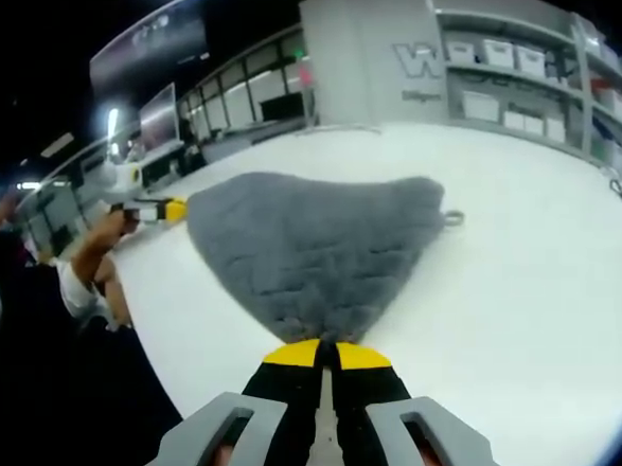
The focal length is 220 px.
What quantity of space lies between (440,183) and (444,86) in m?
2.549

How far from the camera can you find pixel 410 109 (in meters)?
2.215

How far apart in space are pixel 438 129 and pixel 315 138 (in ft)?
1.666

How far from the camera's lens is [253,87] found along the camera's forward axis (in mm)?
3713

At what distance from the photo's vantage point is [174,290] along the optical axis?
189mm

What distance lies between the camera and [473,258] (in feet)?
0.502

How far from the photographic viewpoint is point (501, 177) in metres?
0.282

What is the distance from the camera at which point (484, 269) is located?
0.458 ft

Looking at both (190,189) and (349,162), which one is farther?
(190,189)

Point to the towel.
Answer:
(312,246)

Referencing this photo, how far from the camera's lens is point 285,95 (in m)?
3.059

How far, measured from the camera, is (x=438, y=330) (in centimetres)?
11.2

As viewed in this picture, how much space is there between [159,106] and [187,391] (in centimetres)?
96.5

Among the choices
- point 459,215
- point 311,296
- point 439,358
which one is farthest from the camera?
point 459,215

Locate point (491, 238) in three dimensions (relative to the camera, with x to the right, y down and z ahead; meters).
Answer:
(0.174, 0.004, 0.166)

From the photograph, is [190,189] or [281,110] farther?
[281,110]

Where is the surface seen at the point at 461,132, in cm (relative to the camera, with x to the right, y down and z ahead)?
(58.1, -39.8, 67.0)

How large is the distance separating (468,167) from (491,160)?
121 mm
